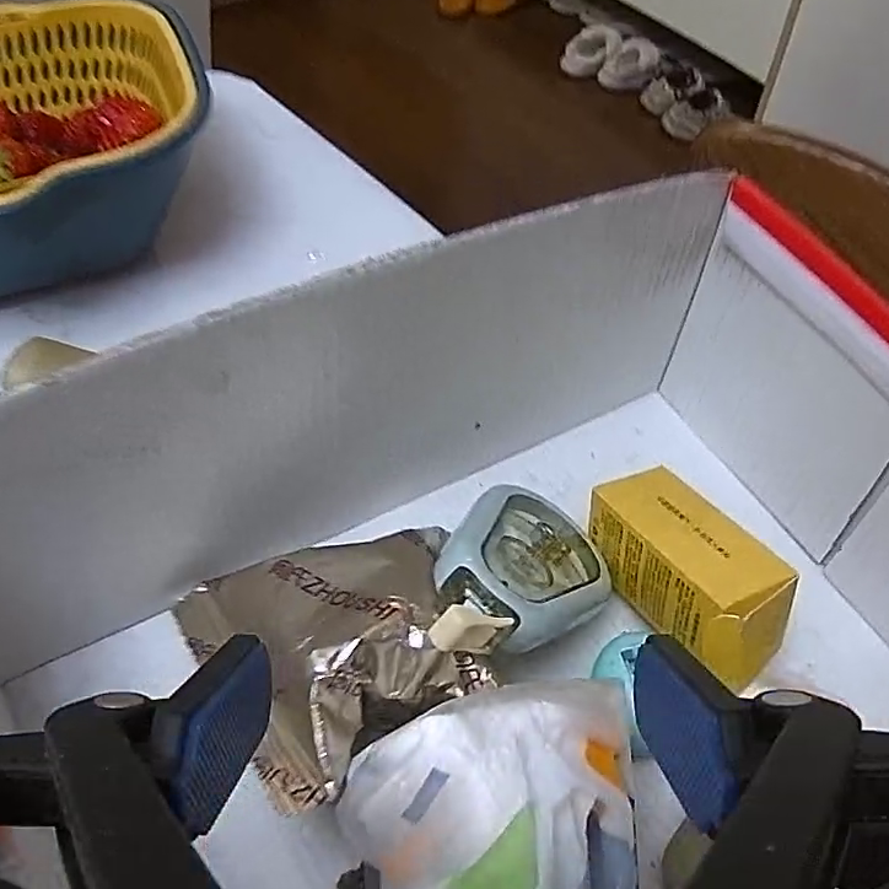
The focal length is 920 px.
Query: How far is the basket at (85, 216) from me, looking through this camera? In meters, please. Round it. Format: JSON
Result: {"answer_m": 0.34}
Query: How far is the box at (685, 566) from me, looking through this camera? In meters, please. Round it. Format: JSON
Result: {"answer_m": 0.26}
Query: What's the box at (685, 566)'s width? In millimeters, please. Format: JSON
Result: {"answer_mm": 41}
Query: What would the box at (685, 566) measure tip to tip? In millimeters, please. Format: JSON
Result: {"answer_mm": 77}
